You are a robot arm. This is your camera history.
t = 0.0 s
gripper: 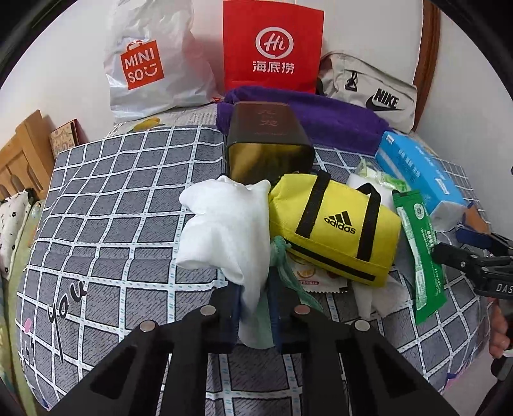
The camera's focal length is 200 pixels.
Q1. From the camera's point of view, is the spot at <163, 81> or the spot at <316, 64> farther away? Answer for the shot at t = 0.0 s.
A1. spot at <316, 64>

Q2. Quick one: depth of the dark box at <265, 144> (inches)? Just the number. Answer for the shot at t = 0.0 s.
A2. 6.2

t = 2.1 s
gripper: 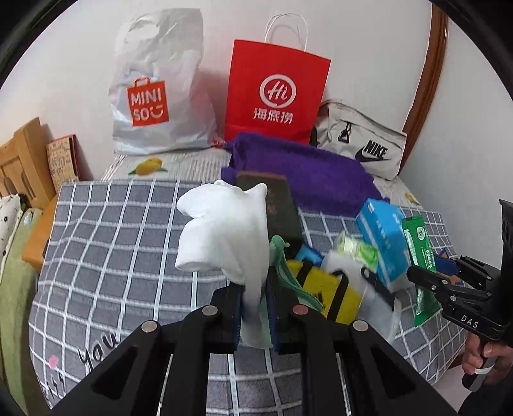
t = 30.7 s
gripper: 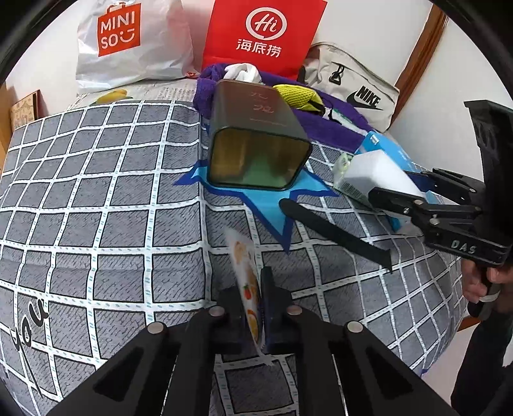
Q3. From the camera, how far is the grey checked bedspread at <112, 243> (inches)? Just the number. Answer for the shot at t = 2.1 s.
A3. 9.0

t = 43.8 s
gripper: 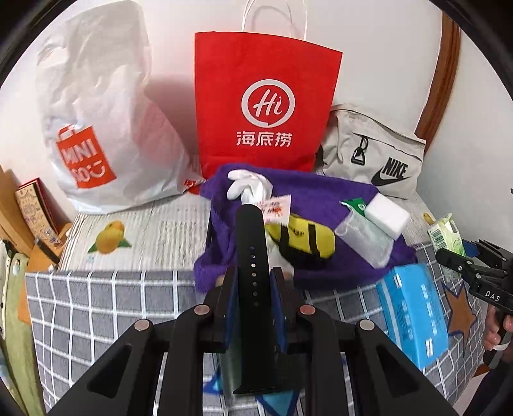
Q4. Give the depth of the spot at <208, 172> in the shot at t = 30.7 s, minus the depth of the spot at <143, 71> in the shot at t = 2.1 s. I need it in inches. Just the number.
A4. -3.1

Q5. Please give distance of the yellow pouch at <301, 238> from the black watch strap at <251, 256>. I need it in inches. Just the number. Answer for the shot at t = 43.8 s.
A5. 5.6

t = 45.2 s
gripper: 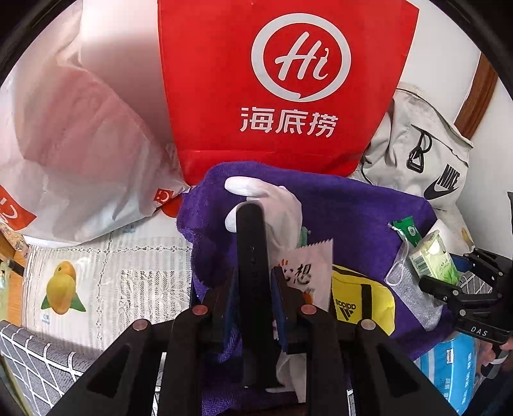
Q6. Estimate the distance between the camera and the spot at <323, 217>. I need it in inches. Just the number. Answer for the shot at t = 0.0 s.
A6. 5.5

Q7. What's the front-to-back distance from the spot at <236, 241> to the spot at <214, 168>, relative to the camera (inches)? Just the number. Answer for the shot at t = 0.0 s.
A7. 4.7

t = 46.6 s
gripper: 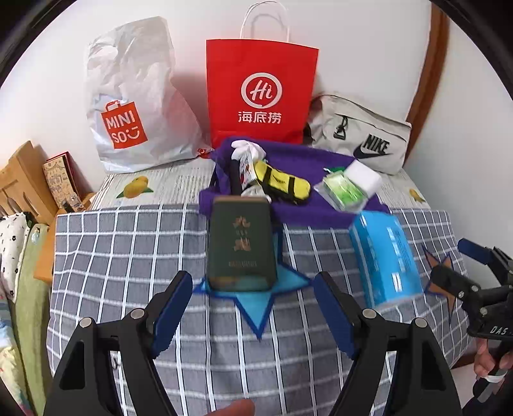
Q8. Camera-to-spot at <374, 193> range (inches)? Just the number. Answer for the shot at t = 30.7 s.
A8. 5.7

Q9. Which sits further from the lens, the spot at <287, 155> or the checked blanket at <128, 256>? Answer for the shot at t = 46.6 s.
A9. spot at <287, 155>

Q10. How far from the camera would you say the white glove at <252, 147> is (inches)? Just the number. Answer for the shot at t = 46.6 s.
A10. 14.8

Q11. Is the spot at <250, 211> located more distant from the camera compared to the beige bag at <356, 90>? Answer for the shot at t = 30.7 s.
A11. No

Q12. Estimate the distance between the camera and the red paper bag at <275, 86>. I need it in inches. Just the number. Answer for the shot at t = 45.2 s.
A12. 5.3

